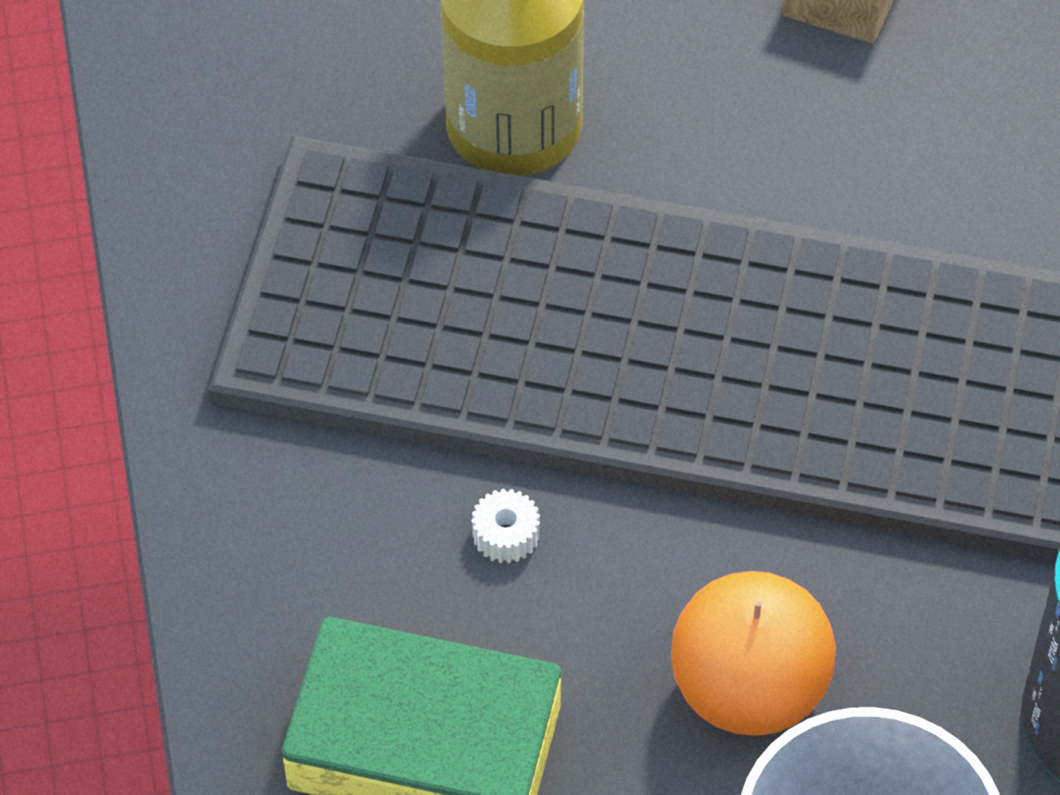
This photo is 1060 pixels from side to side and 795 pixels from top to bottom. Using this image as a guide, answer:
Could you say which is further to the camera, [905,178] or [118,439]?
[118,439]

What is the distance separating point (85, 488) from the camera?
2422 mm

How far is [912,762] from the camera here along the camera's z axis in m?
1.16

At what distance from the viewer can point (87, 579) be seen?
7.815 ft

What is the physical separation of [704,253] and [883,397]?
0.10 m

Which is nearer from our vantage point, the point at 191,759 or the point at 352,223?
the point at 191,759

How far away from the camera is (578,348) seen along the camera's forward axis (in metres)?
1.34

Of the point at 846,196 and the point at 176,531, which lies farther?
the point at 846,196

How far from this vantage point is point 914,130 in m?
1.41

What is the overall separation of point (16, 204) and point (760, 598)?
143.3cm

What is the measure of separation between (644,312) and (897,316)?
0.333 ft

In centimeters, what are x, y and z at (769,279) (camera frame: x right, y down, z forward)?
(9.7, -4.8, 135.2)

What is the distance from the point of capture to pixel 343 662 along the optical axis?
1.24 meters

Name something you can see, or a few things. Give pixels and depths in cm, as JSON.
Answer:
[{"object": "gear", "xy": [505, 514], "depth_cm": 130.4}]

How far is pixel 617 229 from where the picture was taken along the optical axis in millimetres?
1366

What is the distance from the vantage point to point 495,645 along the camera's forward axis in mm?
1281

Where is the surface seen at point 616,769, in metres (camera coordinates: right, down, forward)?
(0.032, 0.140, 1.252)

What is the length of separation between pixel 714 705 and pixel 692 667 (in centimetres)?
1.6
